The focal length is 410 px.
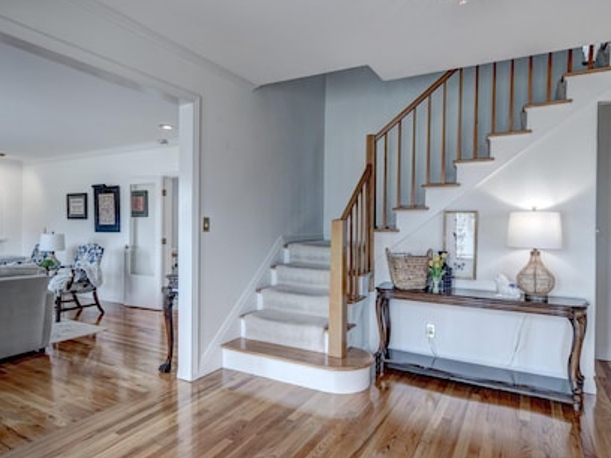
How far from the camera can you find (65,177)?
700cm

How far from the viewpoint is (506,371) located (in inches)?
131

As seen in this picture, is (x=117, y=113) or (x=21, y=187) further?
(x=21, y=187)

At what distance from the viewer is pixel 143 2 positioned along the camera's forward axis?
2.29 m

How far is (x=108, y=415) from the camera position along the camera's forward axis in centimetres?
257

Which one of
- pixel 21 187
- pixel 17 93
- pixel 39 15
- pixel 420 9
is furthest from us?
pixel 21 187

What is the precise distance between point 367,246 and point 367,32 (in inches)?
69.8

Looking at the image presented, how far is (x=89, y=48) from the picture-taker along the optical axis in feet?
7.51

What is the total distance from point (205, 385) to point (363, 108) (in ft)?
11.6

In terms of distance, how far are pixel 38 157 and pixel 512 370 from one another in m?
7.77

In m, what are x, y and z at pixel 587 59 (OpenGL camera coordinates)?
(2.11, 1.28, -3.21)

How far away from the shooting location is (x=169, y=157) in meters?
5.93

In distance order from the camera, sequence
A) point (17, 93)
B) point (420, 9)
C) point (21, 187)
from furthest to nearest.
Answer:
point (21, 187), point (17, 93), point (420, 9)

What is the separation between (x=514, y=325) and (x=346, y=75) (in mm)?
3314

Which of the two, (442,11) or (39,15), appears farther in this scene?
(442,11)

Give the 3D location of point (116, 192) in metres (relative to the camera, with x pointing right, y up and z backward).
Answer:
(-2.99, 0.58, -6.37)

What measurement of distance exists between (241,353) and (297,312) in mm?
656

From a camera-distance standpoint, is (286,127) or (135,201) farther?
(135,201)

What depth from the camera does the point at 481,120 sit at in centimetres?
411

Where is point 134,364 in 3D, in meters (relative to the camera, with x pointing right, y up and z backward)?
(-1.49, -1.17, -3.52)

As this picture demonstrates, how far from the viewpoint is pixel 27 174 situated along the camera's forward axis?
7497mm

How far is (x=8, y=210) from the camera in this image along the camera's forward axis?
7380 millimetres

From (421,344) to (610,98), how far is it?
2.35 meters
